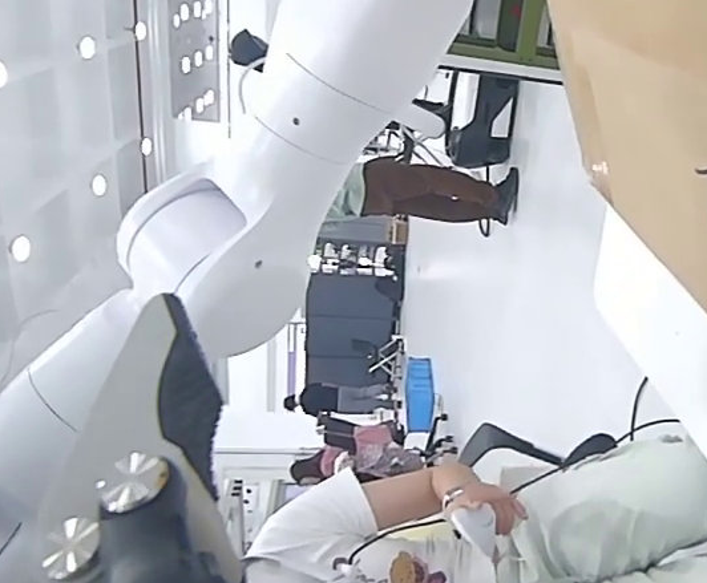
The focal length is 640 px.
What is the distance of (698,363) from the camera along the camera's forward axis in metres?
0.47

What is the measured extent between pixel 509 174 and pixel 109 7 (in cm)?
509.5

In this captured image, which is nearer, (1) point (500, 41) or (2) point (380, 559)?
(2) point (380, 559)

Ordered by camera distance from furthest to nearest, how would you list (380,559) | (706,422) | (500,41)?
(500,41) → (380,559) → (706,422)

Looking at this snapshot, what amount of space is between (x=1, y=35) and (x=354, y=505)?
5904 millimetres

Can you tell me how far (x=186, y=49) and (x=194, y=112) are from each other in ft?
2.10

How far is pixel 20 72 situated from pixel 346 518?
593.9 cm

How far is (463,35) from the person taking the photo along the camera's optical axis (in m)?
1.94

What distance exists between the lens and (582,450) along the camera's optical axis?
1015 mm

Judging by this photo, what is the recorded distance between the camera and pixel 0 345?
599.0 cm

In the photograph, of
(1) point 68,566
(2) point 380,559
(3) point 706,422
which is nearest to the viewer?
(1) point 68,566

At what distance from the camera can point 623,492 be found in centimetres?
82.1

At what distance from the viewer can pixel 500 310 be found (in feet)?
11.16

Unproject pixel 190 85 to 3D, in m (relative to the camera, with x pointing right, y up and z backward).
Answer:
(-1.718, 2.169, -7.116)

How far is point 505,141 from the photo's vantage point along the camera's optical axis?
330.9cm

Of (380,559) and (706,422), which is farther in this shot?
(380,559)

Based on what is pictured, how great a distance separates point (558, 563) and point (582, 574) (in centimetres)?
3.9

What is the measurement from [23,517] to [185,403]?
0.43 metres

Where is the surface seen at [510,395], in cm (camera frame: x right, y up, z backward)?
(74.8, -52.2, -311.5)

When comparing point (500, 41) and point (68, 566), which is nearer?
point (68, 566)

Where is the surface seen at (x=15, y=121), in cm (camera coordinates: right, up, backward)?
(-277.7, 141.7, -587.7)

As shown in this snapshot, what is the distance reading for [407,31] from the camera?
1.226 ft

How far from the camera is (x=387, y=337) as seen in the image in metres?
5.82
